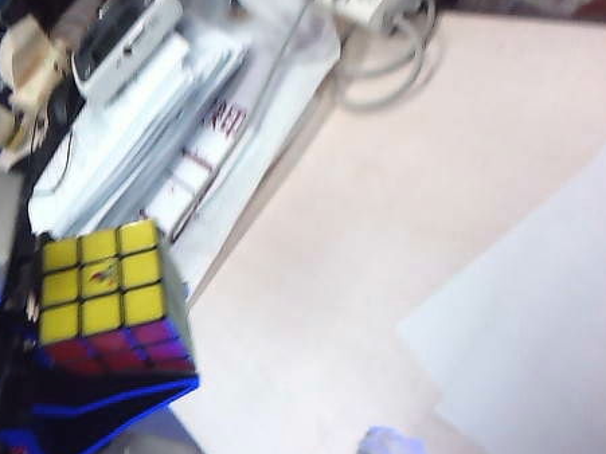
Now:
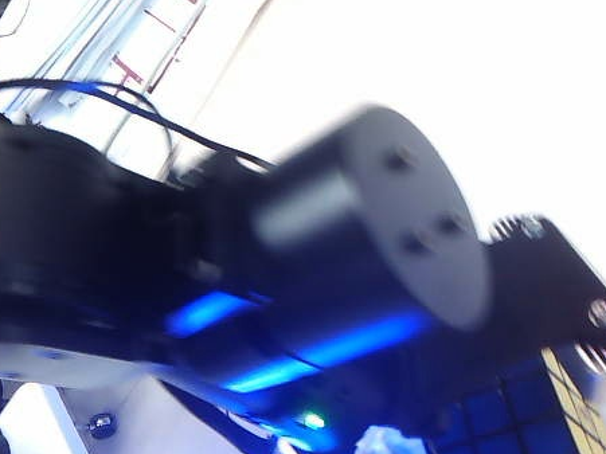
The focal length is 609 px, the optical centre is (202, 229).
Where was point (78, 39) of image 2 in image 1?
[109, 199]
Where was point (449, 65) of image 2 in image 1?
[426, 226]
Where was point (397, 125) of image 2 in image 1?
moved
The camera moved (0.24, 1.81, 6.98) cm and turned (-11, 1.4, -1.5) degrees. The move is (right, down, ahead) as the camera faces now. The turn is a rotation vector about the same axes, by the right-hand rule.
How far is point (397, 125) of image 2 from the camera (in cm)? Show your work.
Same point in image 1: it moved, so can't triangulate
Depth by eye ≈ 15.8 cm
